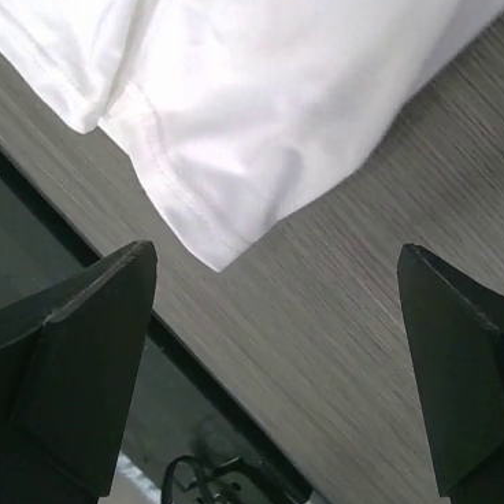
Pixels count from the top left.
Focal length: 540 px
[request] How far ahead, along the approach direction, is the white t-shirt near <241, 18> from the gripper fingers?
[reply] 91 mm
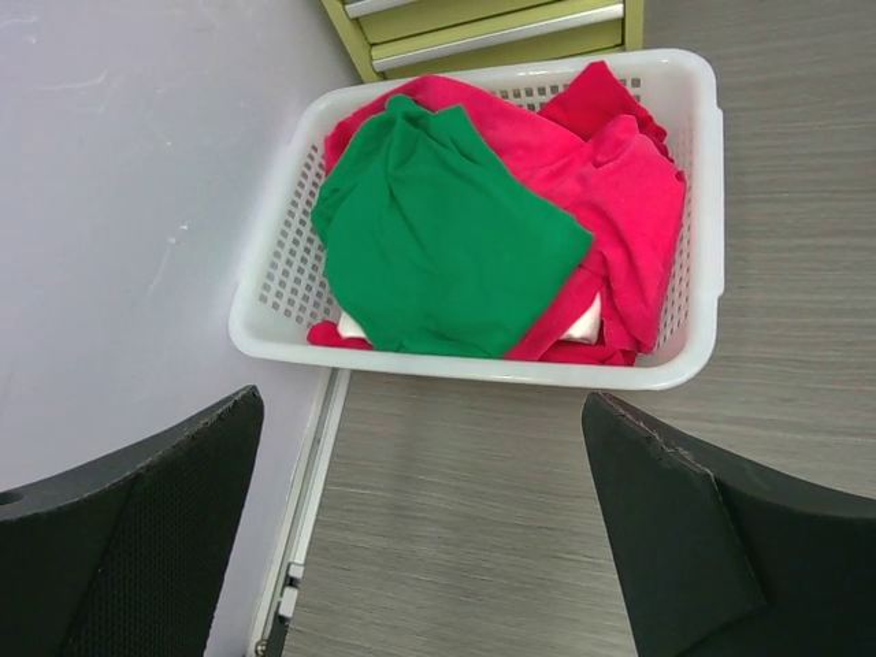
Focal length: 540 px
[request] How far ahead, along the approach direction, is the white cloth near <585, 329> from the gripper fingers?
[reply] 163 mm
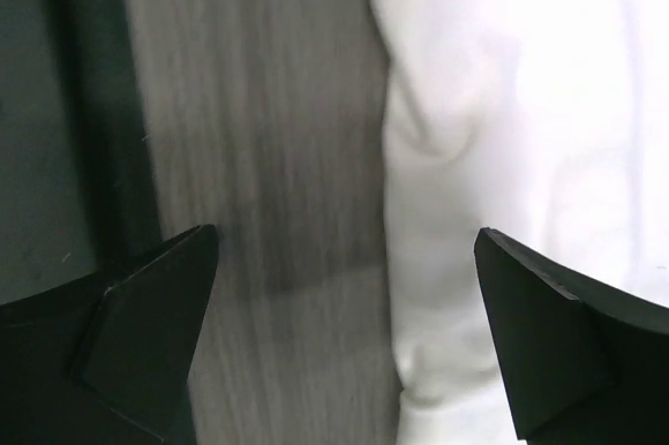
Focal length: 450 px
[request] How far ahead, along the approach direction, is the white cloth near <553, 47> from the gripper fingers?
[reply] 59 mm
